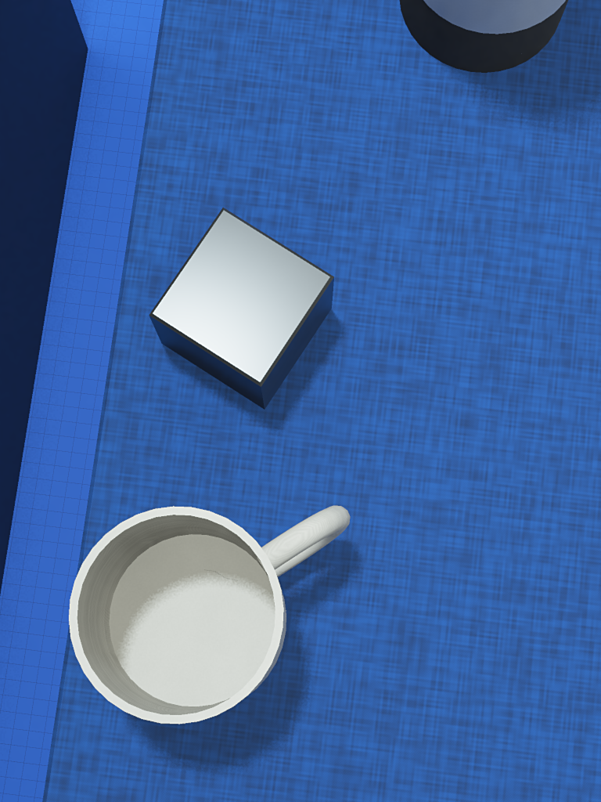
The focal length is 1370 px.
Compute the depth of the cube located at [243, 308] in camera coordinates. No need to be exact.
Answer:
55 centimetres
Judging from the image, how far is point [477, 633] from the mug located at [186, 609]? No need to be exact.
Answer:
12 centimetres
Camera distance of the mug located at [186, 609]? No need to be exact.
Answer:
58 centimetres
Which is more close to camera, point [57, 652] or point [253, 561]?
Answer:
Point [253, 561]
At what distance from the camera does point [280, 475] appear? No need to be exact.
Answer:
59 centimetres
